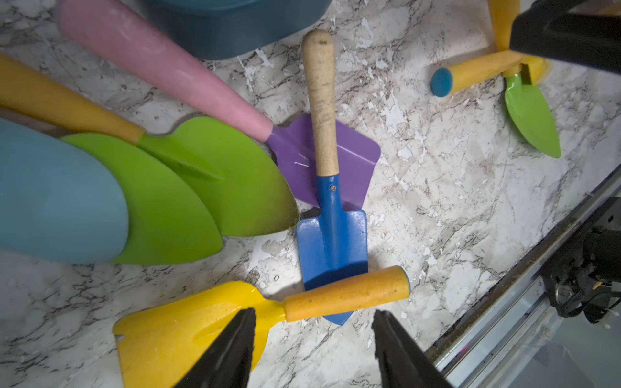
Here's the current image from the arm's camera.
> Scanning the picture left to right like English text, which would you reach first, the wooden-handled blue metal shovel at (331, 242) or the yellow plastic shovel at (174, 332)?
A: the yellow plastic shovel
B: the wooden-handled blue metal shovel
A
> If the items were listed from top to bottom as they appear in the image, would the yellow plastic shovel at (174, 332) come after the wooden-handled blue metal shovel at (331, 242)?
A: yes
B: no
A
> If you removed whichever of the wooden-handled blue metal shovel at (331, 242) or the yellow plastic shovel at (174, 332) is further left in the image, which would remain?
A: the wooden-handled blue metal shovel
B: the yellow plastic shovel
A
